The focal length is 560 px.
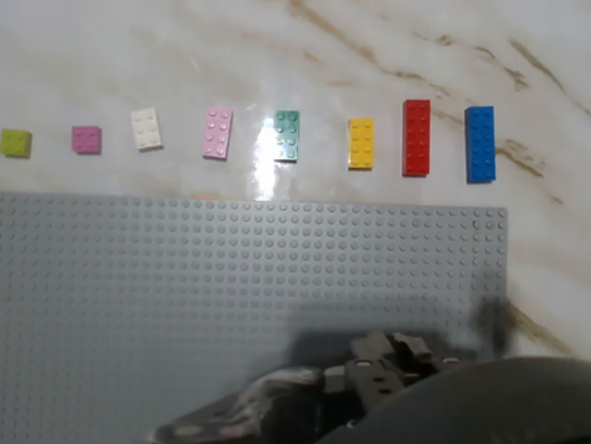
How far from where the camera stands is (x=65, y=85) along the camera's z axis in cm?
36.6

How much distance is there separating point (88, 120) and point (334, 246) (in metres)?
0.181

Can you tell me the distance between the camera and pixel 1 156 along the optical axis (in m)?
0.363

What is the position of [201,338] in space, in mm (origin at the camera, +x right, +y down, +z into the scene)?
(-61, 75, 358)

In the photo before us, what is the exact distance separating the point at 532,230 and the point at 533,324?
0.203 feet

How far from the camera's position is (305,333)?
1.180 feet

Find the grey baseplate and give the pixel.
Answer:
[208, 296]

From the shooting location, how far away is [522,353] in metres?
0.365

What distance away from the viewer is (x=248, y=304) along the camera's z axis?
0.360m

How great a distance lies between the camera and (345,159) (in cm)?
36.8

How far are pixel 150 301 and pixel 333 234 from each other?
0.412ft

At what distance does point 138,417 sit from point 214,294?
0.091 meters

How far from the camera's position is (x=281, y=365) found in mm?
357

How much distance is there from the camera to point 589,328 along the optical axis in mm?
366

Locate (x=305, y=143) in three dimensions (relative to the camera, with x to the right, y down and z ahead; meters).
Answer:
(0.007, -0.052, 0.369)
